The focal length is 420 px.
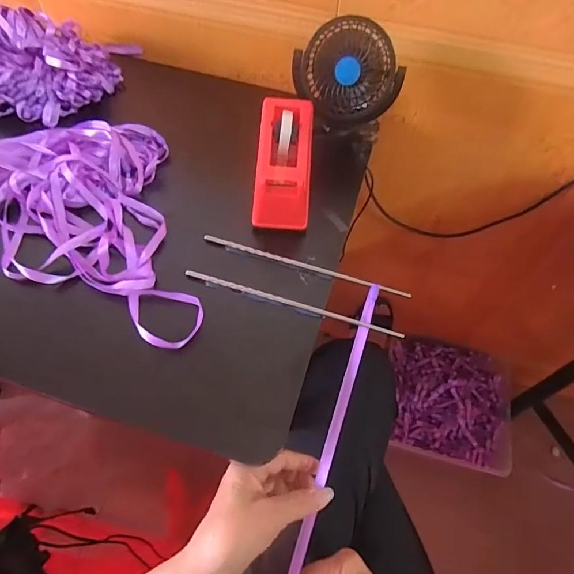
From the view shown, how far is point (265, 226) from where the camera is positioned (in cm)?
44.5

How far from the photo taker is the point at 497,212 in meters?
0.73

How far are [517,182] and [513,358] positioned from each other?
0.54 meters

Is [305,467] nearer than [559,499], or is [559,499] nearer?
[305,467]

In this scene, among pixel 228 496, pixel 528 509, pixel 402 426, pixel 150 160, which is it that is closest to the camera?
pixel 228 496

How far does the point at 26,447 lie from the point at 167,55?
0.93 meters

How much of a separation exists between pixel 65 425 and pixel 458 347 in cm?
101.1

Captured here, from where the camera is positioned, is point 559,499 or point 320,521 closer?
point 320,521

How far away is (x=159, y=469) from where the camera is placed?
101.1 centimetres

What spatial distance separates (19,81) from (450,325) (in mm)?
990

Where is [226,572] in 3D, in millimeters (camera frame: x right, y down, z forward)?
(-46, 217, 317)

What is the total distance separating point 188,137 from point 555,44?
0.49 m

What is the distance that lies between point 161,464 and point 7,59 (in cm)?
87.1

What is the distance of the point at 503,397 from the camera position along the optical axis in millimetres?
1034

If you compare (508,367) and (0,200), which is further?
(508,367)

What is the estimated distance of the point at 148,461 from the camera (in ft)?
3.35

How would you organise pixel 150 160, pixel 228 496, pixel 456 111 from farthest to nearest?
1. pixel 456 111
2. pixel 150 160
3. pixel 228 496

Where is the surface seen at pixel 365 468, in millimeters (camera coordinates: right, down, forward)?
(89, 206, 473)

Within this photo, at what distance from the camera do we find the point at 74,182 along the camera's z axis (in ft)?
1.52

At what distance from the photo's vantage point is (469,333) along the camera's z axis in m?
1.05

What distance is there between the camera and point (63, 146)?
503 mm

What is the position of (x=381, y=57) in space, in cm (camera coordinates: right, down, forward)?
(11.5, -27.9, 50.7)

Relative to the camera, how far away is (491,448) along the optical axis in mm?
963
